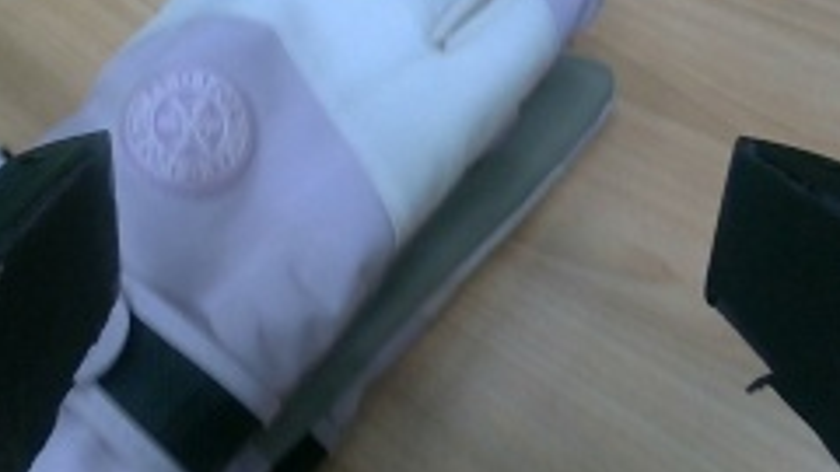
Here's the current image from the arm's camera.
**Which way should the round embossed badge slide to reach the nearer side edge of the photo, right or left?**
left

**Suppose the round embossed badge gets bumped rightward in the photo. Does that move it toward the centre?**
yes

